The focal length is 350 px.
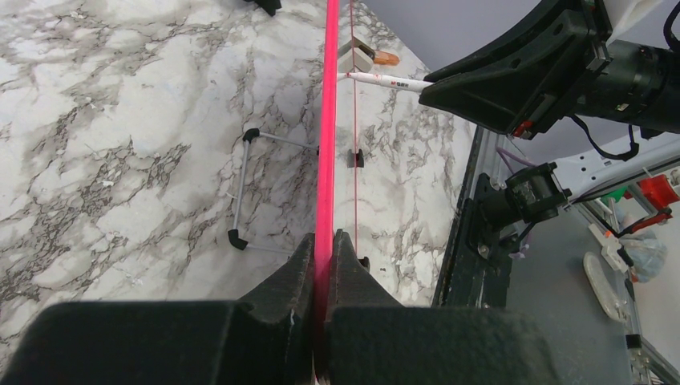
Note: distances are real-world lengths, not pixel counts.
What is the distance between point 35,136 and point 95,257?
0.123 meters

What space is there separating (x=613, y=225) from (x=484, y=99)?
989 mm

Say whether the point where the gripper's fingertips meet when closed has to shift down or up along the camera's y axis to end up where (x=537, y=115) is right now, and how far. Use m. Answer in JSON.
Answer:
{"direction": "up", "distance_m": 0.083}

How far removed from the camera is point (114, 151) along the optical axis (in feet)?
1.114

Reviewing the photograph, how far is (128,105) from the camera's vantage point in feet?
1.203

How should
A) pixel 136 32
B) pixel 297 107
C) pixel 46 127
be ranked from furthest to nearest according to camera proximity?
1. pixel 297 107
2. pixel 136 32
3. pixel 46 127

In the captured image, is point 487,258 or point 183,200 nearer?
point 183,200

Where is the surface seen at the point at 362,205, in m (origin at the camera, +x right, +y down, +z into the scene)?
(0.028, 0.013, 0.494)

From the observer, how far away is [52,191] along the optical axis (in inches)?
11.75

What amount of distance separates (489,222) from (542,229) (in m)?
0.217

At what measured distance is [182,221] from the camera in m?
0.348

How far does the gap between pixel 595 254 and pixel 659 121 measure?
2.445ft

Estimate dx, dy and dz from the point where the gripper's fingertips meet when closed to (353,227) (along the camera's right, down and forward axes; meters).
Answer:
(0.020, 0.023, 0.318)

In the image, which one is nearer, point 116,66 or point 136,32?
point 116,66

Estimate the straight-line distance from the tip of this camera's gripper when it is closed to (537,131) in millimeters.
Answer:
224

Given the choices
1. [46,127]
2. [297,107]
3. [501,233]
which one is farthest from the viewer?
[501,233]

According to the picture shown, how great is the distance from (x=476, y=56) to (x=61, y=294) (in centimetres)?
38.5

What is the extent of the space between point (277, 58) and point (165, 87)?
0.596 ft

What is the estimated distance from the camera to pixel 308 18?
1.993 feet

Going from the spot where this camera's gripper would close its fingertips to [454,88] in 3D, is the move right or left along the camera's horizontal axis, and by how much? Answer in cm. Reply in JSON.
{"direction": "right", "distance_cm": 9.9}

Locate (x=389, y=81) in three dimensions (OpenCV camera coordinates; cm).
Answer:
(4.1, -10.2, 30.6)

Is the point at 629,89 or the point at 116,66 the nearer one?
the point at 629,89

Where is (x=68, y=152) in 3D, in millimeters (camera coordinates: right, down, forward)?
(-254, -40, 317)

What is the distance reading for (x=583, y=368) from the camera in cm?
62.9

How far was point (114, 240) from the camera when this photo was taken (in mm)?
309

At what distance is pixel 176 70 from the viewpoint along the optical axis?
415mm

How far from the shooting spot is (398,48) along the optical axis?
74.3cm
